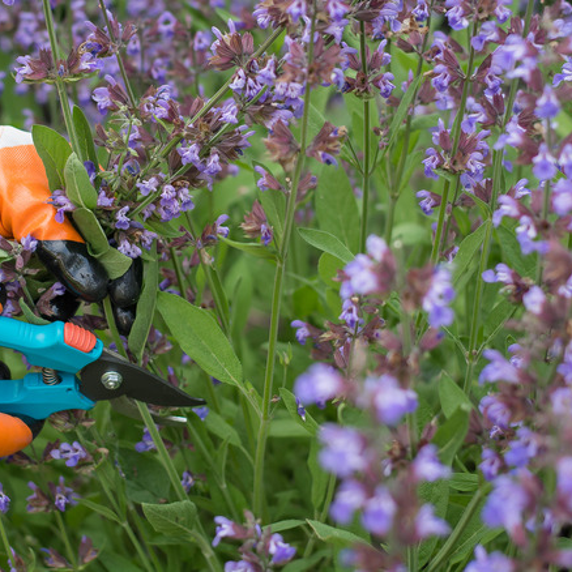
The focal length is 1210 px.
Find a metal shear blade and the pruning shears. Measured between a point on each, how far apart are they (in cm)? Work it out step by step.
Metal shear blade: pixel (129, 383), depth ≈ 67.4 cm
Pruning shears: pixel (63, 371), depth ≈ 68.7 cm
Difference in the image plane ≈ 3.9 cm
Depth difference = 68.7 − 67.4 = 1.3 cm
Total distance = √(difference in the image plane² + depth difference²) = √(3.9² + 1.3²) = 4.1 cm
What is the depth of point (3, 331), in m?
0.681
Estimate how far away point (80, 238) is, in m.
0.678
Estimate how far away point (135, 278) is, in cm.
67.9
